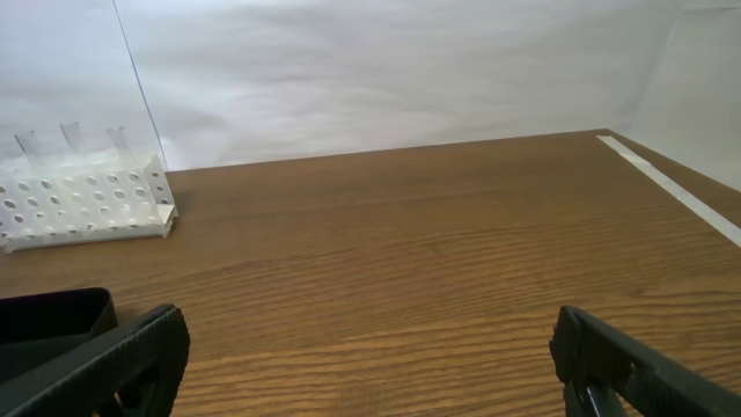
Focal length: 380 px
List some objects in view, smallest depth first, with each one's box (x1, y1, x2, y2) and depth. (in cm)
- black plastic bin: [0, 288, 117, 385], 31.1 cm
- white perforated rack: [0, 144, 177, 253], 41.1 cm

